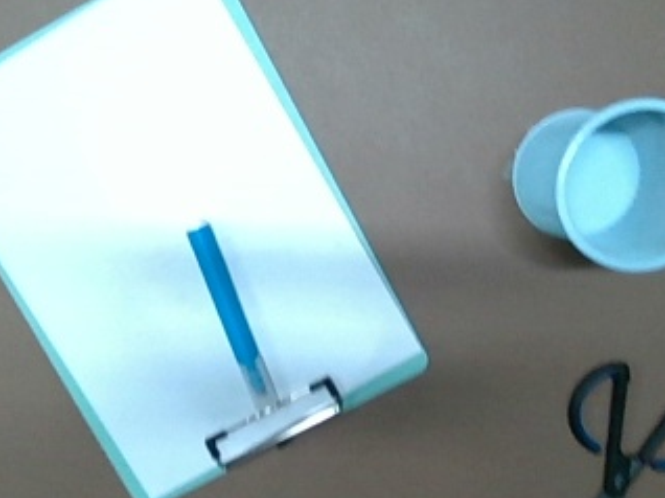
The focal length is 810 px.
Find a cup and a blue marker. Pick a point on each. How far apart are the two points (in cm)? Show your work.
Cup: pixel (624, 180), depth ≈ 51.2 cm
Blue marker: pixel (214, 270), depth ≈ 51.2 cm
Offset across the image ≈ 26.6 cm
Depth offset = 51.2 - 51.2 = 0.0 cm
Total distance = √(offset across the image² + depth offset²) = √(26.6² + 0.0²) = 26.6 cm
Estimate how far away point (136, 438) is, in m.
0.547
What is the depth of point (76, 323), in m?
0.537
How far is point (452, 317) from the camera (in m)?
0.534
